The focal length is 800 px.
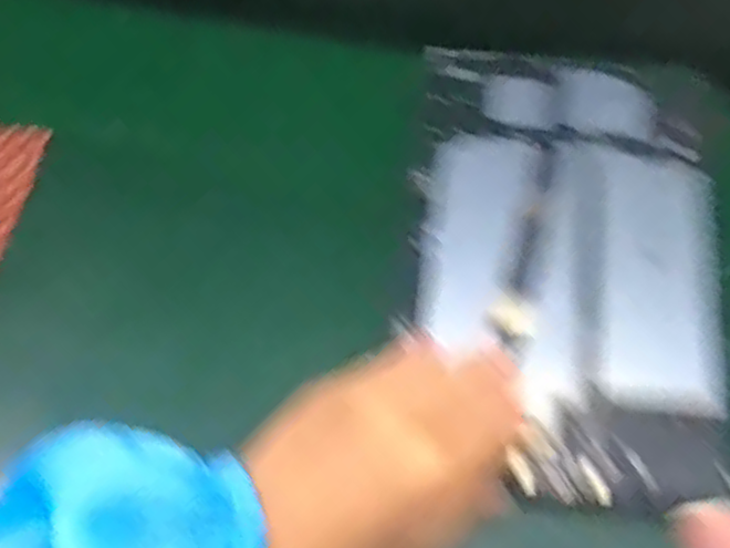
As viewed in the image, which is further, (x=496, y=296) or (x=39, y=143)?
(x=39, y=143)

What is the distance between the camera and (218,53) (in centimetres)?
45.6

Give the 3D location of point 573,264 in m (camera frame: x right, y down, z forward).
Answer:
(0.100, -0.005, 0.382)

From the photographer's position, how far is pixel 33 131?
0.464 metres

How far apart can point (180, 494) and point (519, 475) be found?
13.9 cm

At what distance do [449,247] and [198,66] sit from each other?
0.183 metres

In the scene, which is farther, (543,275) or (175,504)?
(543,275)

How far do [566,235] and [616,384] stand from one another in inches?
3.10

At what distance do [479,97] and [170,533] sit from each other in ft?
0.900

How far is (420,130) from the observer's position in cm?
42.8

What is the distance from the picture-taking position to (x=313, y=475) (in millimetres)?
295

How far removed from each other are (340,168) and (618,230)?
0.492ft

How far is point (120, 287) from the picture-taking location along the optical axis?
428 millimetres

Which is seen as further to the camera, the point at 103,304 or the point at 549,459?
the point at 103,304

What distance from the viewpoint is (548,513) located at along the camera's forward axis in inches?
13.16

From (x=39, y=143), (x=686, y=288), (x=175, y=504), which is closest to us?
(x=175, y=504)

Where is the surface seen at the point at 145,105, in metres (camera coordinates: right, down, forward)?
(-0.124, -0.095, 0.460)

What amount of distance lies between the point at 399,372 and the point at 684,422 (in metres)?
0.125

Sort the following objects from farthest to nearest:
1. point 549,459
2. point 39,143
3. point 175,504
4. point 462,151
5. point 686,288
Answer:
1. point 39,143
2. point 462,151
3. point 686,288
4. point 549,459
5. point 175,504

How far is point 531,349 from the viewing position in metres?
0.364

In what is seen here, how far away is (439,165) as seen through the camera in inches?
16.40

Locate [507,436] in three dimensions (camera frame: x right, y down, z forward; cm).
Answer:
(5.9, 6.7, 33.0)

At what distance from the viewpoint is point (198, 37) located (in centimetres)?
46.5
